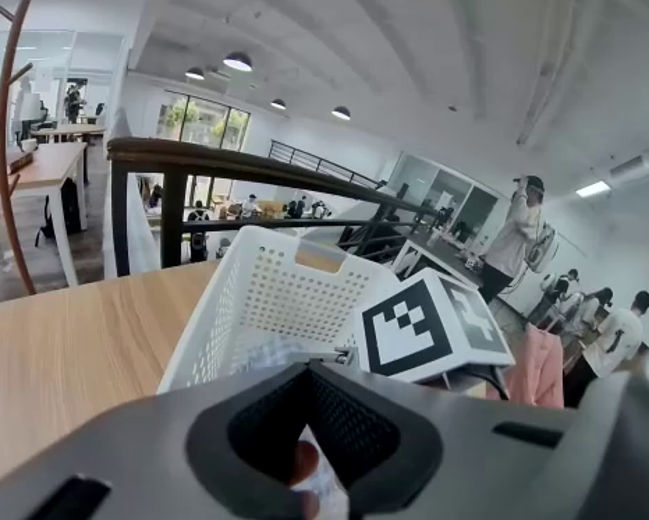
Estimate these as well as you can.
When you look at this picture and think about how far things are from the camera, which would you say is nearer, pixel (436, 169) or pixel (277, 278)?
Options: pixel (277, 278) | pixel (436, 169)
pixel (277, 278)
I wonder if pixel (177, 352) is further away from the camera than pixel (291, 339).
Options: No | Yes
No
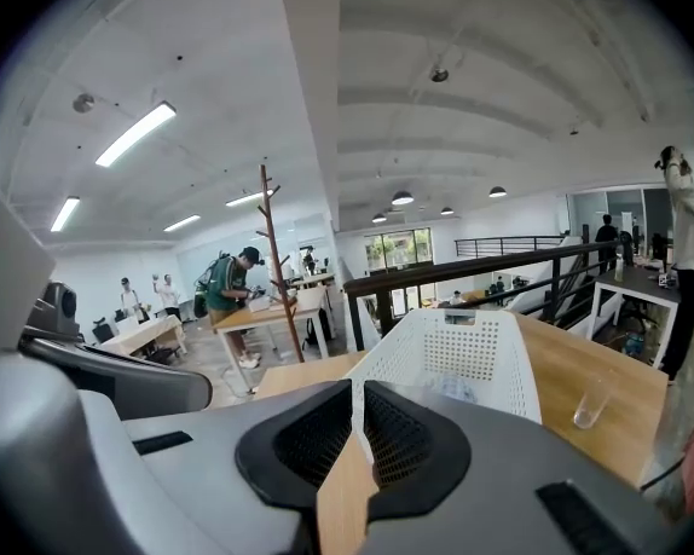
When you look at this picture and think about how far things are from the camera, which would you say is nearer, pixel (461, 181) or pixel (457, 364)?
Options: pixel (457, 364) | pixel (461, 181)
pixel (457, 364)
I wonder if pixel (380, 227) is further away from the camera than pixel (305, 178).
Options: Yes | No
Yes
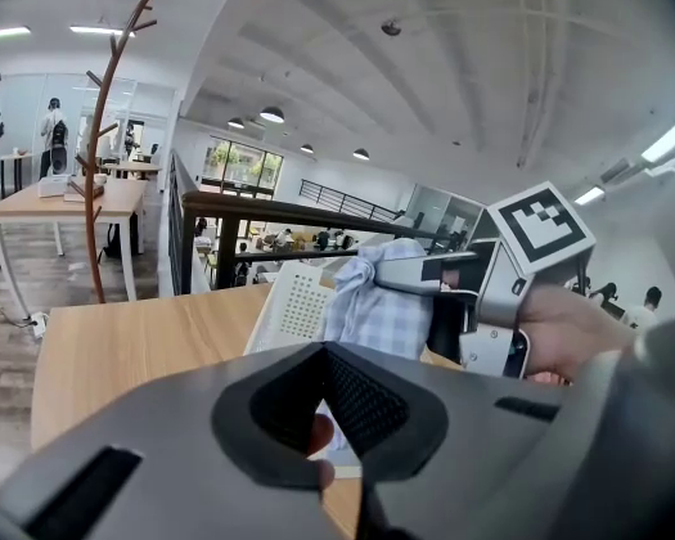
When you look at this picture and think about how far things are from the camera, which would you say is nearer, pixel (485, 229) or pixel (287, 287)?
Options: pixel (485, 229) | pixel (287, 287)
pixel (287, 287)
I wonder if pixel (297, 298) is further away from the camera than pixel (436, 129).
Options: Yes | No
No
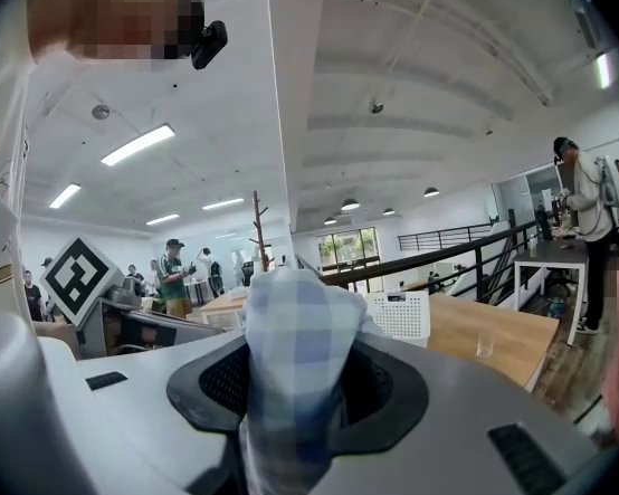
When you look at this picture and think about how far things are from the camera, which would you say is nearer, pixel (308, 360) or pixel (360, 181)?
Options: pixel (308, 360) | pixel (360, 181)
pixel (308, 360)
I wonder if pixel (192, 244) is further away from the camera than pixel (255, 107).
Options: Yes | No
Yes
